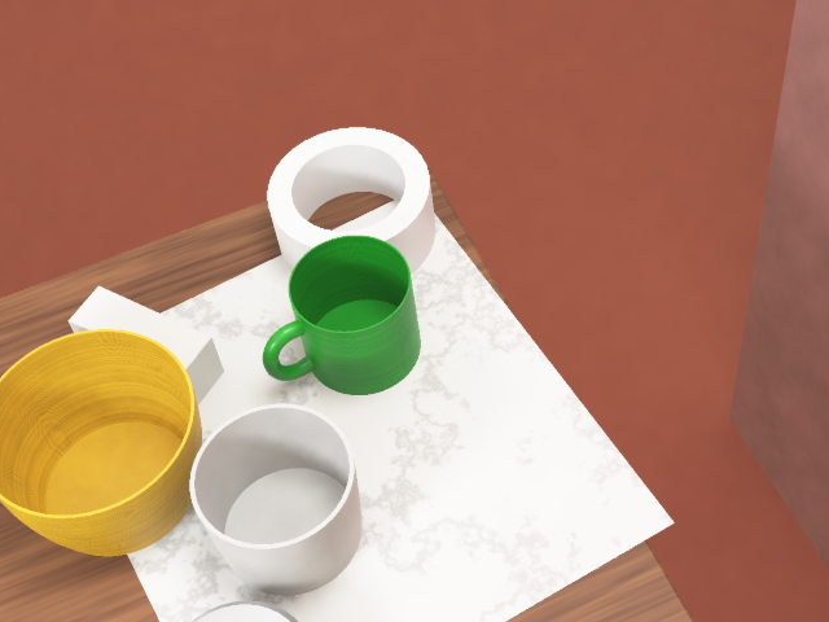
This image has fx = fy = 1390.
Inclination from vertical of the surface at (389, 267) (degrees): 0 deg
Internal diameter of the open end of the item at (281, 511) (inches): 3.4 in
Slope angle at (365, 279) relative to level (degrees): 90 deg
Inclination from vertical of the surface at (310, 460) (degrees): 5 deg
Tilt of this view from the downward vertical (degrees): 37 deg
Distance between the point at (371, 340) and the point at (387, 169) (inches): 6.4 in
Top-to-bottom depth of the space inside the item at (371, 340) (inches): 2.6 in
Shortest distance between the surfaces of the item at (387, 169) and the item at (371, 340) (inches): 0.2 in
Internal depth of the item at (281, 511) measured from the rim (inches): 2.5 in
